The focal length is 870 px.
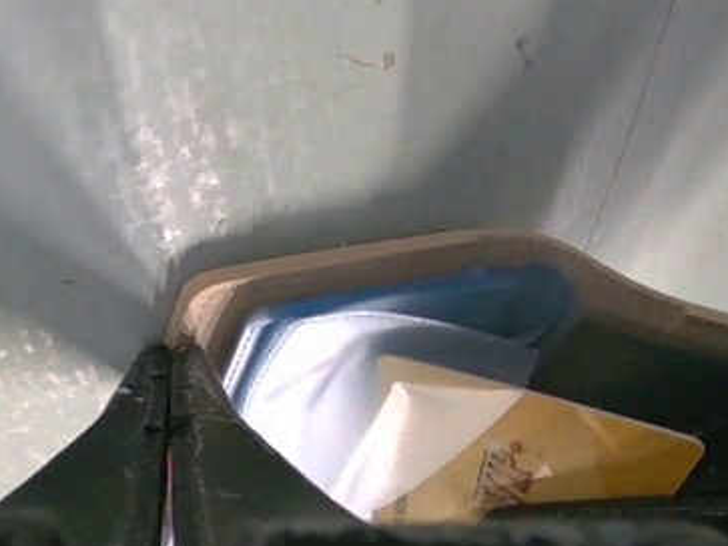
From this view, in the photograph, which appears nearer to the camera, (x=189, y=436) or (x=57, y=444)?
(x=189, y=436)

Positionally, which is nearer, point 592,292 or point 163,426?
point 163,426

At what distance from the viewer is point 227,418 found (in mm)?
106

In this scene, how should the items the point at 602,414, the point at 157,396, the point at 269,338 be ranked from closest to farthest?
the point at 157,396
the point at 269,338
the point at 602,414

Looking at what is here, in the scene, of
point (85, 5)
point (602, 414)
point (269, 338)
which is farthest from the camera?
point (602, 414)

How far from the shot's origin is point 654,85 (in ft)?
0.56

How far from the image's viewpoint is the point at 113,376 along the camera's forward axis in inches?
5.62

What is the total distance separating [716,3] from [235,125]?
3.61 inches

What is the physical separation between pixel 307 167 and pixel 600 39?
54 mm

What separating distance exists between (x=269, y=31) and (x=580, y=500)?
0.12 meters

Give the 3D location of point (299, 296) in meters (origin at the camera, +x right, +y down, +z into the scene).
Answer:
(-0.011, 0.004, 0.146)

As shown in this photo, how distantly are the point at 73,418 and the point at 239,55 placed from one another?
0.240 feet

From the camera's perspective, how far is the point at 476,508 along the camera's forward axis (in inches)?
7.42

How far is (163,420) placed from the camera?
10.8 centimetres

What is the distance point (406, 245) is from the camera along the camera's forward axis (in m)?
0.15

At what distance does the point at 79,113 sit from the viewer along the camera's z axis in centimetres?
10.2

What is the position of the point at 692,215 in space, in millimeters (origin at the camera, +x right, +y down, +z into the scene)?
(74, -13, 219)

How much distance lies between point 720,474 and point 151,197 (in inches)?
4.31

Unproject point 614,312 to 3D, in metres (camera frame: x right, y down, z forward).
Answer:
(0.045, 0.007, 0.175)

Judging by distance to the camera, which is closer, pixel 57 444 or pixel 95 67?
pixel 95 67

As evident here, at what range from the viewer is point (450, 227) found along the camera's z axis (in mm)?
167

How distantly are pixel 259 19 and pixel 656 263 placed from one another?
15.0 centimetres

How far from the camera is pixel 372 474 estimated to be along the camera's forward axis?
0.18 meters
